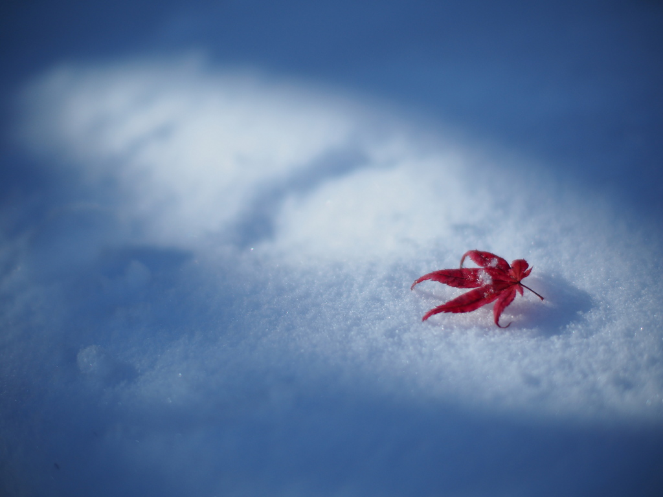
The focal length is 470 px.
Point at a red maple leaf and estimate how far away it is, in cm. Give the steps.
Position in the image: (482, 283)
Opposite edges: (410, 288), (529, 274)
Size in the image = √((529 − 410)² + (288 − 274)²) = 120 px
Actual size ≈ 4.8 cm
Distance = focal length × actual size / size in the image = 470 × 4.8 / 120 = 18.8 cm
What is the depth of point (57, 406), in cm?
17.5
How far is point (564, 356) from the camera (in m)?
0.173
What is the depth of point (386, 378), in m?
0.172
